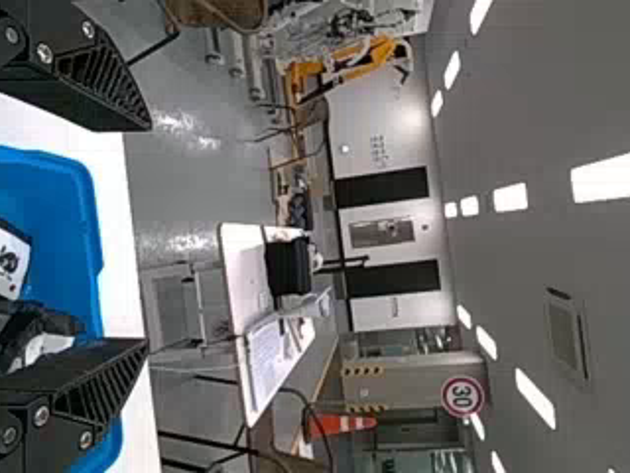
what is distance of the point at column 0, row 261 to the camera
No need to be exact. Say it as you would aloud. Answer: thirty-eight centimetres
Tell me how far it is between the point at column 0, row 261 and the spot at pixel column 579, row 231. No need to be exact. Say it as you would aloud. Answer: three hundred ninety-one centimetres
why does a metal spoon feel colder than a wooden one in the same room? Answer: metal conducts heat away from your hand faster than wood does.
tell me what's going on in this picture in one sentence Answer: it's a sideways view of an indoor workshop or lab, with black gripper fingers over a blue bin on a white surface, a cluttered white table, and an orange robot arm in the background.
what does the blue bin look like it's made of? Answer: smooth plastic
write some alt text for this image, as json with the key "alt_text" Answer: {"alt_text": "sideways view from a gripper of a lab with a blue bin, a white table, an orange robot arm and a round speed limit sign"}
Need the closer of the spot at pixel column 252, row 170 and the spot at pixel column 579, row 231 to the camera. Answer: the spot at pixel column 579, row 231
